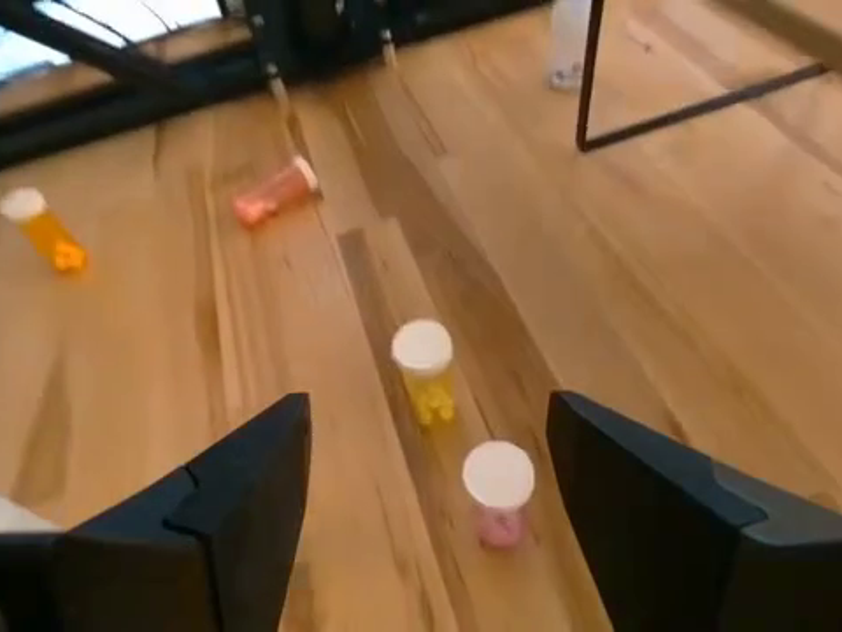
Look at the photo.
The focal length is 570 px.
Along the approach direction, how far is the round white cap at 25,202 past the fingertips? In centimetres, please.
28.3 cm

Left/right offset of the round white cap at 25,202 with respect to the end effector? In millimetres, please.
252 mm left

